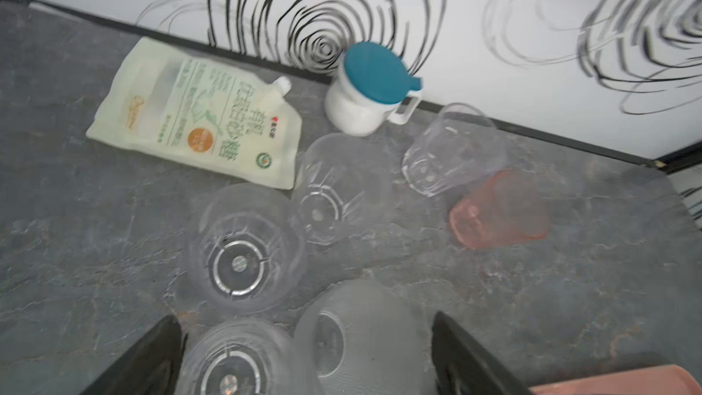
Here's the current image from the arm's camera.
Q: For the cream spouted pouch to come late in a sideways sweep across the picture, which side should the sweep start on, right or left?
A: right
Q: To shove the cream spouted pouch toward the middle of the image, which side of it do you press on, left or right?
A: left
